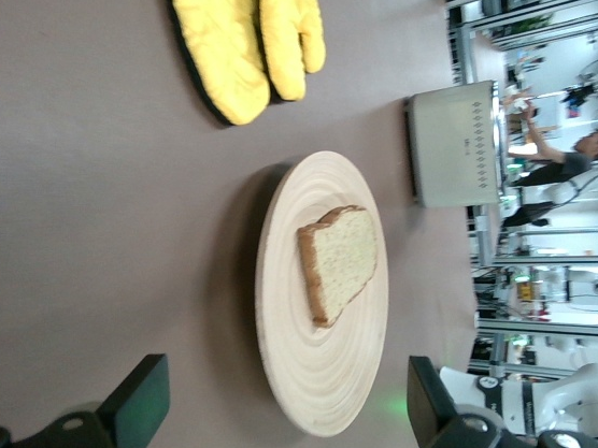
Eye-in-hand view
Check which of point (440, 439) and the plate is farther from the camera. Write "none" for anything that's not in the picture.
the plate
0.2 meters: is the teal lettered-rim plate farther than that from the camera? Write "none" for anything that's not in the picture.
none
